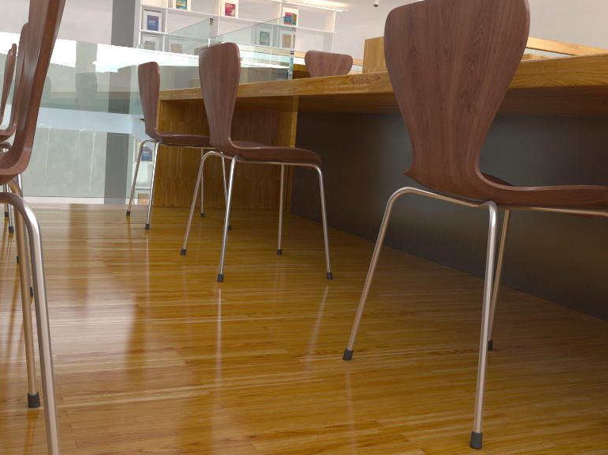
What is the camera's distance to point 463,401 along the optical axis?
125 cm

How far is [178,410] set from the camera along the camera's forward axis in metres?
1.12

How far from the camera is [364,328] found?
5.49ft

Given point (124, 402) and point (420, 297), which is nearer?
point (124, 402)

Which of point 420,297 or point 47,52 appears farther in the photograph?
point 420,297

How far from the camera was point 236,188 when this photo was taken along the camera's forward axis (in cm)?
388

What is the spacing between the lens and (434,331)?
170 centimetres

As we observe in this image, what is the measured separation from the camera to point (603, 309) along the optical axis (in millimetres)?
1952

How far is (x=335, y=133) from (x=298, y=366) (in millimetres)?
2166

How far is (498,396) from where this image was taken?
4.23 ft

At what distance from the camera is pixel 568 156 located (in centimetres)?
207

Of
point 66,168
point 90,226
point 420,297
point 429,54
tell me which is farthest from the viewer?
point 66,168

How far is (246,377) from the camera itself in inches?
50.6

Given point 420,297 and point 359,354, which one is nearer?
point 359,354

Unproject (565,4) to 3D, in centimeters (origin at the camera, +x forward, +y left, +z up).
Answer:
(800, -300, 256)

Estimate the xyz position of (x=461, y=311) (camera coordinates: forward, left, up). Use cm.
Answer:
(192, -43, -23)

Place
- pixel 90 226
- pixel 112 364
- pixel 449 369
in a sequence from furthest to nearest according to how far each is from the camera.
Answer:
pixel 90 226
pixel 449 369
pixel 112 364

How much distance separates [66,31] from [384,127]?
11.1 m

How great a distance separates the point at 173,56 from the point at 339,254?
64.5 inches

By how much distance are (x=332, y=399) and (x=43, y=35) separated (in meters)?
0.78

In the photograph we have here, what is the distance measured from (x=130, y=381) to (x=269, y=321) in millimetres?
501

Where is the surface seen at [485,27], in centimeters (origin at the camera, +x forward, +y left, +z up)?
(106, -28, 30)

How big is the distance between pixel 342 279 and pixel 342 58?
3.22 meters
